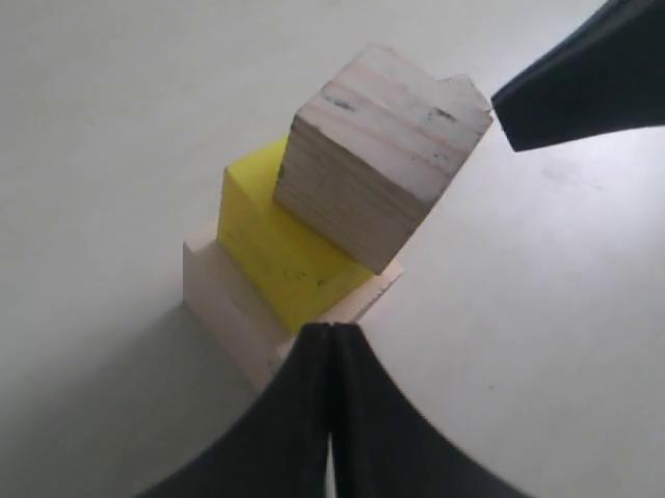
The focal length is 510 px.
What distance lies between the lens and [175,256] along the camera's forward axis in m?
0.318

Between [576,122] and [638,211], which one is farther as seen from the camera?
[638,211]

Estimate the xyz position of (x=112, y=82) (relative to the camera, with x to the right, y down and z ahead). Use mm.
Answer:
(-156, -103, 370)

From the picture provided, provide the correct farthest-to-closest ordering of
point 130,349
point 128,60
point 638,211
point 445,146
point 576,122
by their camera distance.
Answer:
point 638,211
point 128,60
point 130,349
point 445,146
point 576,122

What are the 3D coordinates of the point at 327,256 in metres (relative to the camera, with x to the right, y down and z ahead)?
(-0.001, 0.011, 0.184)

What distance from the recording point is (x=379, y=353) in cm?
32.1

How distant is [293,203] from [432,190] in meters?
0.056

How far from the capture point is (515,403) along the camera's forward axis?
0.327 metres

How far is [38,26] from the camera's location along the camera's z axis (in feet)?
1.238

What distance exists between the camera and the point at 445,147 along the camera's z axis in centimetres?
15.8

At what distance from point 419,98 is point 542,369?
0.251m

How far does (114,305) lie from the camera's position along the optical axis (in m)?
0.296

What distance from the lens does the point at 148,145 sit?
0.352 meters

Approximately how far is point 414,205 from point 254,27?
1.115ft

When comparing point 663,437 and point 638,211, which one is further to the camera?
point 638,211

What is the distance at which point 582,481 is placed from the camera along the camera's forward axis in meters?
0.313

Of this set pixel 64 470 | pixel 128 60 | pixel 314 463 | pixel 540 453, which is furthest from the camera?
pixel 128 60

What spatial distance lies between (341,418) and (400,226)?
0.242 feet

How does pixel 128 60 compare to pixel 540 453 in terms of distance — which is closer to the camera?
pixel 540 453

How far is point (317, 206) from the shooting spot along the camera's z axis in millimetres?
175

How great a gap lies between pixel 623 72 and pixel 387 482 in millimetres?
108

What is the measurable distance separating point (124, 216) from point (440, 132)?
0.232 metres

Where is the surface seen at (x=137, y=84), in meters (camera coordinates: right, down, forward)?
(-0.140, -0.103, 0.375)
